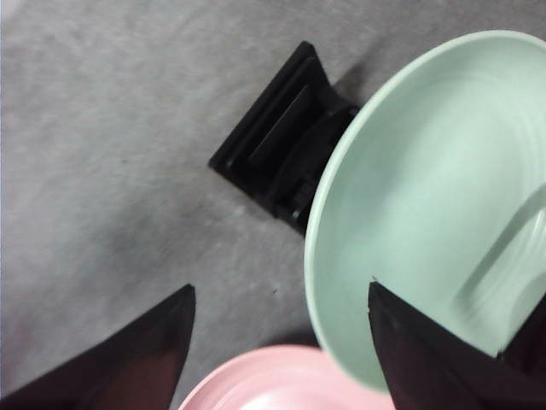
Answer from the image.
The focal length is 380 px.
> Seen from the wrist camera, is moving the green plate @ (429, 204) toward the pink plate @ (287, 377) a move to the right or to the left?
left
> Should the gripper be moved down or up in the picture so that it moves away from the pink plate @ (287, 377)?
up
> In the displayed image, does the green plate @ (429, 204) lie down or up relative to the pink plate @ (287, 377)?
up
